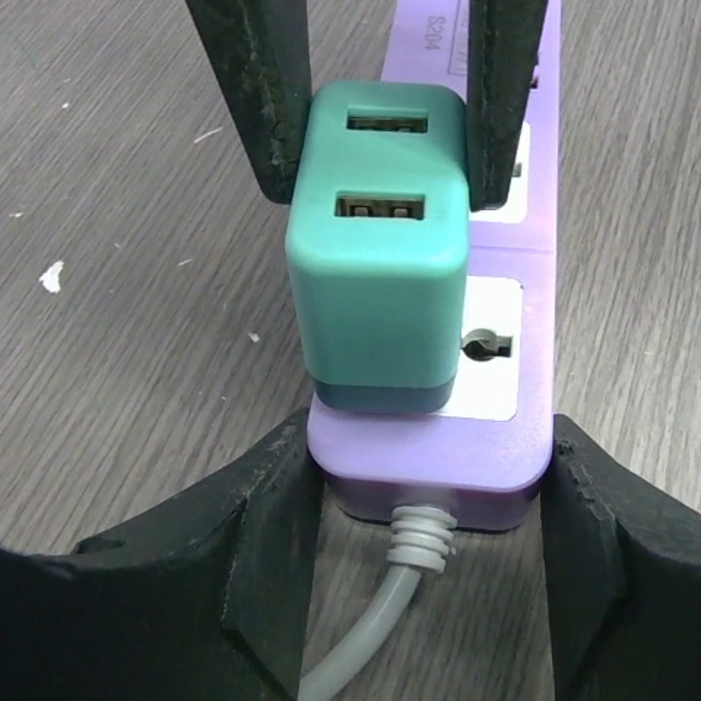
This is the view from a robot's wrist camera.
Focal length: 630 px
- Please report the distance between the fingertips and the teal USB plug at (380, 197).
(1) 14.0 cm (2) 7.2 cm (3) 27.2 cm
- (2) 7.2 cm
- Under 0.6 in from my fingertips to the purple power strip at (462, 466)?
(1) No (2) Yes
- (1) No
